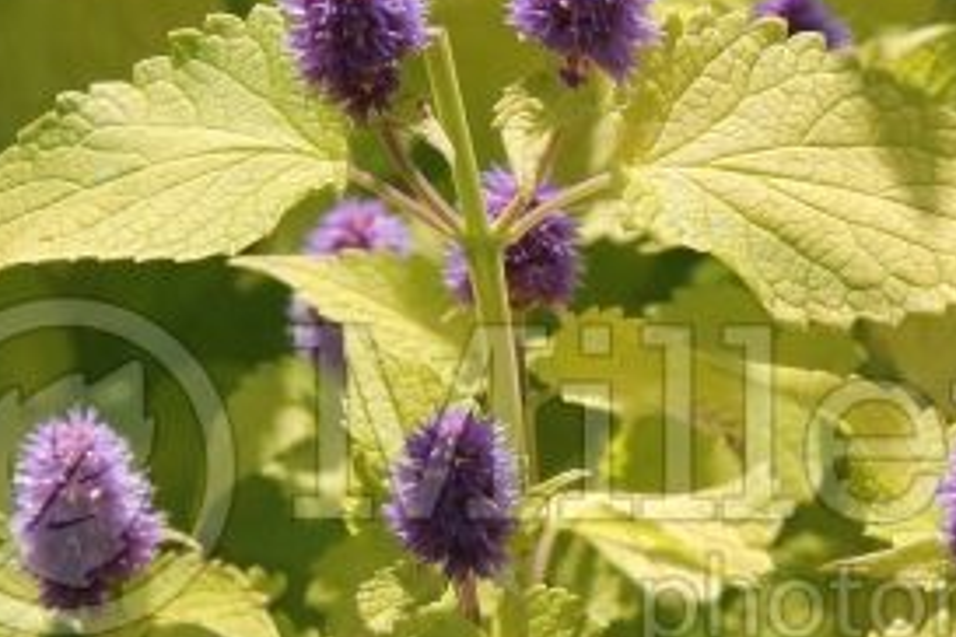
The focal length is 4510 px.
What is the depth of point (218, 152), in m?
0.609
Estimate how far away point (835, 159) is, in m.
0.603
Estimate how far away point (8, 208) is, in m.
0.589
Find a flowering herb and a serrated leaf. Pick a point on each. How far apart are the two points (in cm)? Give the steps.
Flowering herb: at (82, 512), depth ≈ 61.9 cm
Serrated leaf: at (845, 190), depth ≈ 59.9 cm
Offset across the image ≈ 11.2 cm
Depth offset = 61.9 - 59.9 = 2.0 cm
Distance = √(offset across the image² + depth offset²) = √(11.2² + 2.0²) = 11.4 cm
